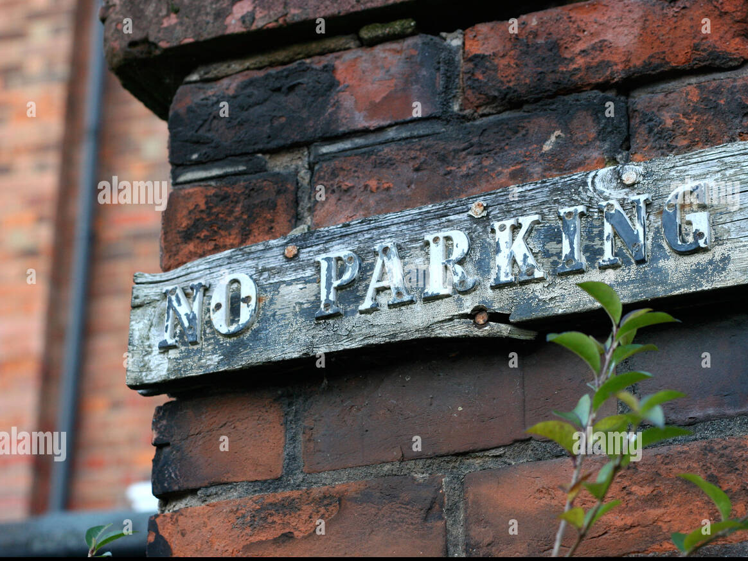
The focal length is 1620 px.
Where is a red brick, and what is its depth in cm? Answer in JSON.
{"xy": [472, 157], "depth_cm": 121.2}
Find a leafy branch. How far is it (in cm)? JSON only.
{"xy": [601, 394], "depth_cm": 91.6}
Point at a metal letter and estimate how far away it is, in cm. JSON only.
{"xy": [624, 231], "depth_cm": 111.6}
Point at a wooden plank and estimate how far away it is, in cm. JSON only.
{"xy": [453, 314], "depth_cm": 115.2}
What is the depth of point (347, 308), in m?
1.183
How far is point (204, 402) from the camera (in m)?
1.237
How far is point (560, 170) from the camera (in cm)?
118.1
